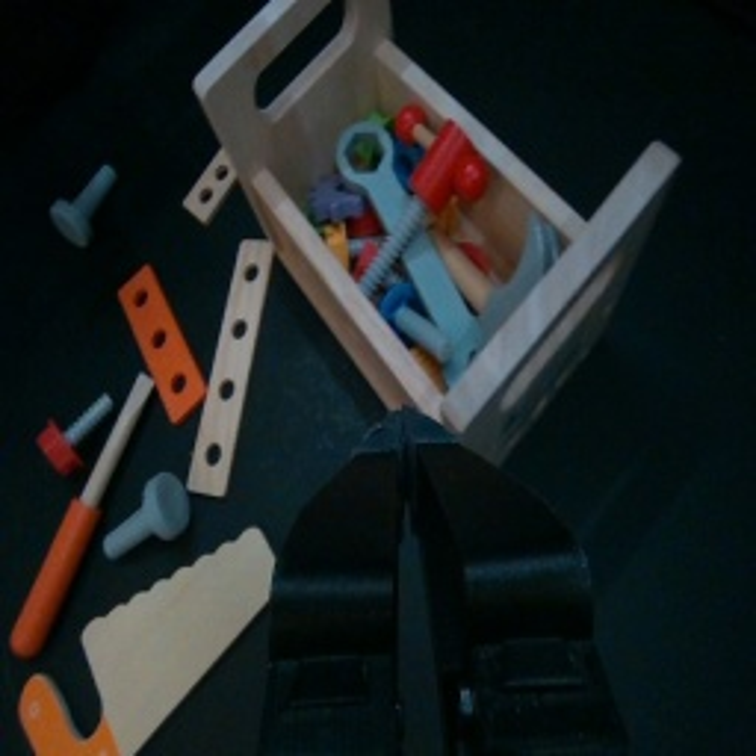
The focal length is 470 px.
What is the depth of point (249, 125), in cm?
25.2
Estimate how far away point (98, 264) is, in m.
0.40
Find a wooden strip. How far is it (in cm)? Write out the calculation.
Pixel: (214, 447)
Endpoints: (214, 364), (249, 371)
Span in the image = √((249 − 214)² + (371 − 364)²) = 36 px
Actual span ≈ 2.7 cm
Depth = focal length × actual span ÷ span in the image = 470 × 2.7 ÷ 36 = 35.2 cm
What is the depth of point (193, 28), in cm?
46.9
